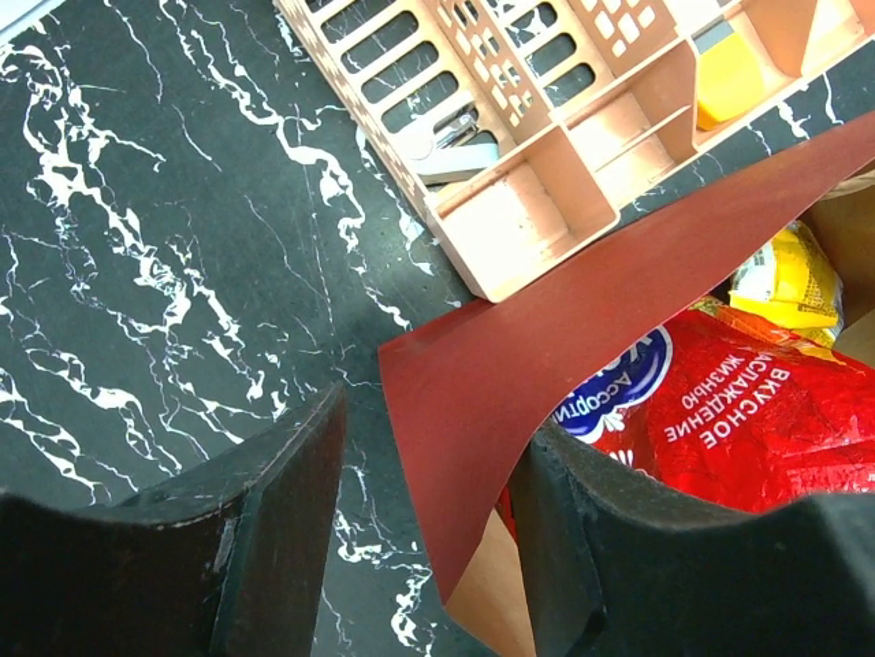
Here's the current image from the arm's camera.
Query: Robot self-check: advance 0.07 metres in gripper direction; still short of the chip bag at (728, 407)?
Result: no
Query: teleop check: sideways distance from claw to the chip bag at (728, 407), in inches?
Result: 5.6 right
